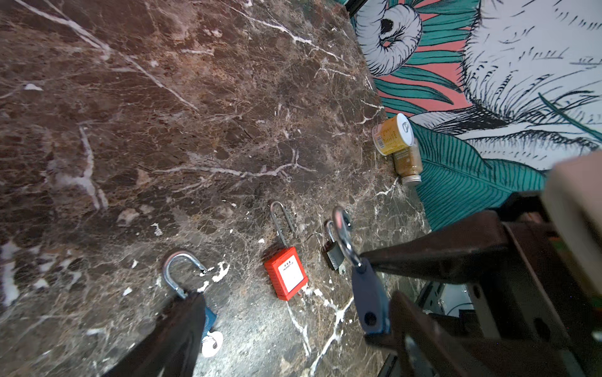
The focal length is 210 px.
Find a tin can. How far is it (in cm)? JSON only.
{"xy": [392, 134], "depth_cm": 47.3}
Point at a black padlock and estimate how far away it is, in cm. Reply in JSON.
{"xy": [335, 257], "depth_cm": 32.1}
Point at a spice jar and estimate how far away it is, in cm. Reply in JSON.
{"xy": [406, 159], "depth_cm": 51.4}
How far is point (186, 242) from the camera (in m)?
0.214
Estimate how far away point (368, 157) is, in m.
0.473
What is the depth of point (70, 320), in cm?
15.5
